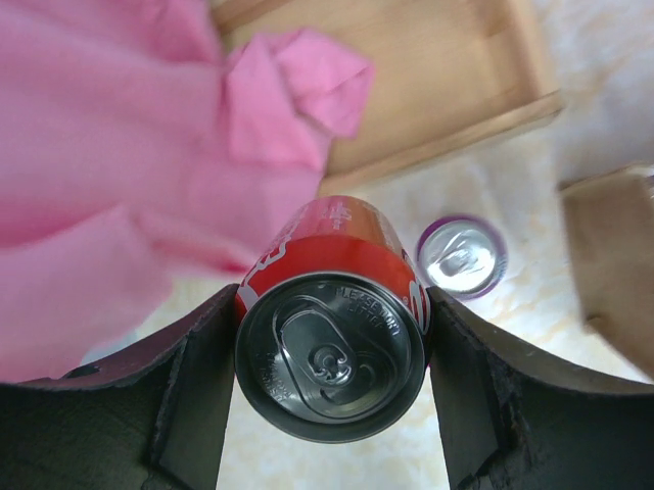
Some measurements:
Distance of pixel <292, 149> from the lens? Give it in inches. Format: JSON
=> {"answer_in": 15.1}
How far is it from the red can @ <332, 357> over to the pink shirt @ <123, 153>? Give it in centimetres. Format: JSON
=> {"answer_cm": 23.1}
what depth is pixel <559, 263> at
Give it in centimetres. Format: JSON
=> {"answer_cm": 36.6}
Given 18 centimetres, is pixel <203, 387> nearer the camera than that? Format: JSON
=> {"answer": true}
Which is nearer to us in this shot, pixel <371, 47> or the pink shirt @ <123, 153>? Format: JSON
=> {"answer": "pink shirt @ <123, 153>"}
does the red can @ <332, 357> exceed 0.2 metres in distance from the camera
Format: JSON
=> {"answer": false}
